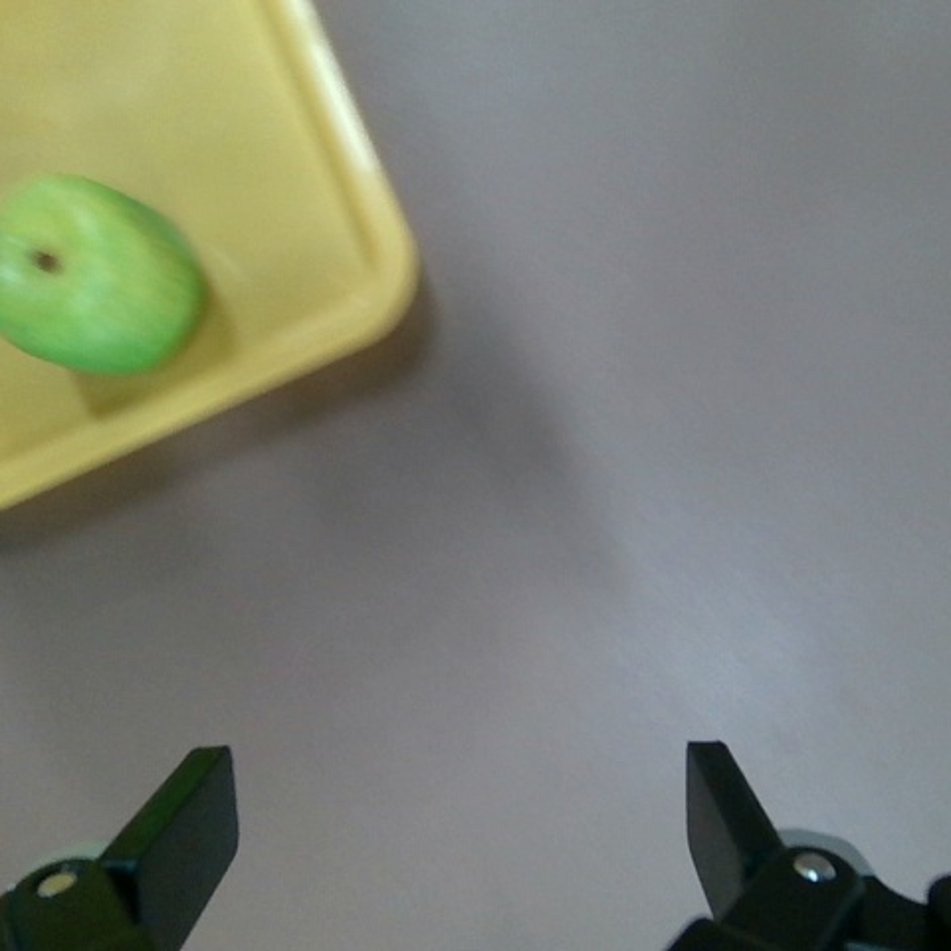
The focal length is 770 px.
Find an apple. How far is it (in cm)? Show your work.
Pixel: (88, 274)
Endpoints: (50, 362), (132, 199)
Apparent size = sqrt((132 - 50)**2 + (362 - 199)**2) = 182 px
Physical size ~ 7.4 cm
Distance = focal length * physical size / apparent size = 770 * 7.4 / 182 = 31.3 cm
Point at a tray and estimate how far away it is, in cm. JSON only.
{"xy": [335, 183], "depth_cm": 35.5}
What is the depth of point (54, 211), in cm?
29.3
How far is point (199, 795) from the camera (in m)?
0.132
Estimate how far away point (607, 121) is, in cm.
34.9
